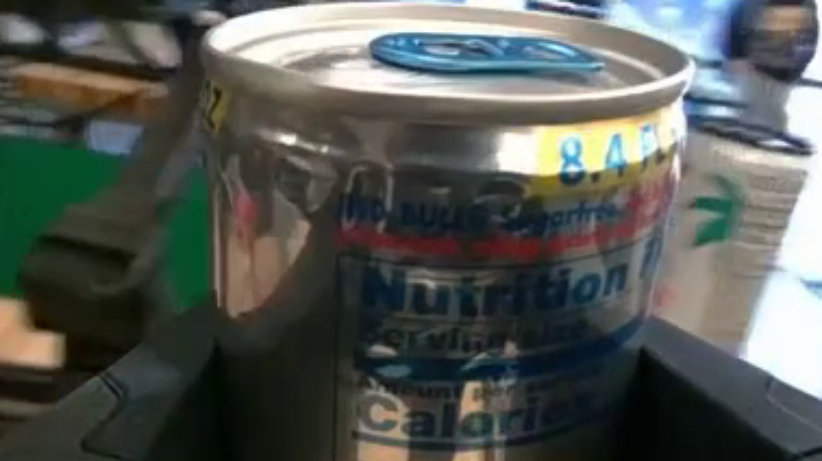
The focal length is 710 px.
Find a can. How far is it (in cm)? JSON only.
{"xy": [444, 138], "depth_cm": 6.3}
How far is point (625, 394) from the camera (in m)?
0.083
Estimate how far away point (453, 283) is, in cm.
6.6
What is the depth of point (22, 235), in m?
1.438
